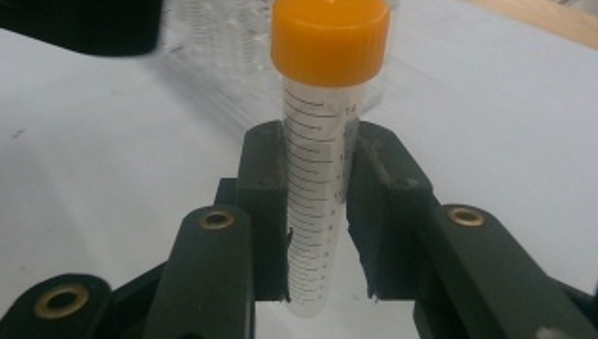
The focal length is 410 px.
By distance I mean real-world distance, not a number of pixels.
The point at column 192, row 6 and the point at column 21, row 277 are 0.182 m apart.
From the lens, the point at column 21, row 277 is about 0.194 m away.
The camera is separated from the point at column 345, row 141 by 0.077 m.
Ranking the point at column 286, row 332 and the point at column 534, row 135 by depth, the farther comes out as the point at column 534, row 135.
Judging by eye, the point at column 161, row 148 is 0.252 m from the camera.
